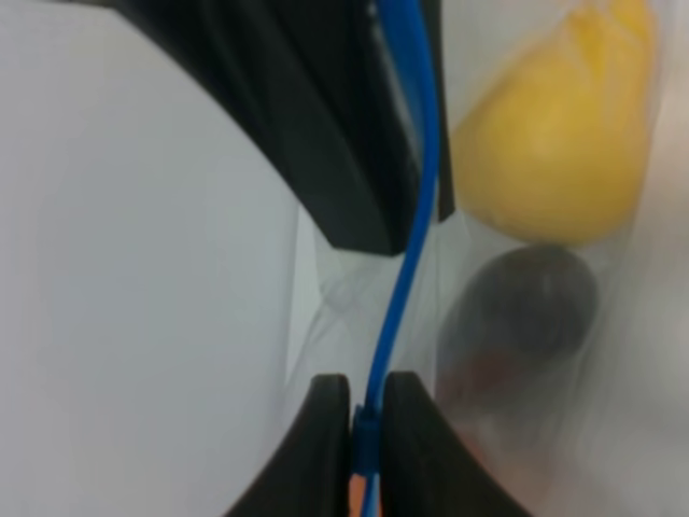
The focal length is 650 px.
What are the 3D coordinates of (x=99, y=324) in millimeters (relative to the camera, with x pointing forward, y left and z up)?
(447, 166, -48)

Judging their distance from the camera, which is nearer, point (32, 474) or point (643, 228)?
point (643, 228)

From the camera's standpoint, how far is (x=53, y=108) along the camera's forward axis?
417 millimetres

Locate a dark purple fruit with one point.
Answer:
(528, 313)

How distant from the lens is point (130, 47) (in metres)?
0.436

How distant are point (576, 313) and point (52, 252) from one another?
1.068 feet

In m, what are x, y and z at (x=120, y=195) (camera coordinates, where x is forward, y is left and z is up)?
(0.442, 0.150, 0.040)

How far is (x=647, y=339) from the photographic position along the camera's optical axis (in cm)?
25.1

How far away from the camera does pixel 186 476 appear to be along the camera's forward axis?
49.8 cm

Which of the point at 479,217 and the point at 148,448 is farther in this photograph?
the point at 148,448

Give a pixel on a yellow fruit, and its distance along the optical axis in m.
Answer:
(561, 139), 0.203 m

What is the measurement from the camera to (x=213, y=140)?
0.471 m

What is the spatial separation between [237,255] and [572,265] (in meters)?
0.282

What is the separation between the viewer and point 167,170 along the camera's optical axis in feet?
1.496

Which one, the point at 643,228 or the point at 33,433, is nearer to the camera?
the point at 643,228

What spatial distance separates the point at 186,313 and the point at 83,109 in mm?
155

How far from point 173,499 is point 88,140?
269mm

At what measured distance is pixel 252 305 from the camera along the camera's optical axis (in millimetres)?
501

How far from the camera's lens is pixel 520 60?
215 mm
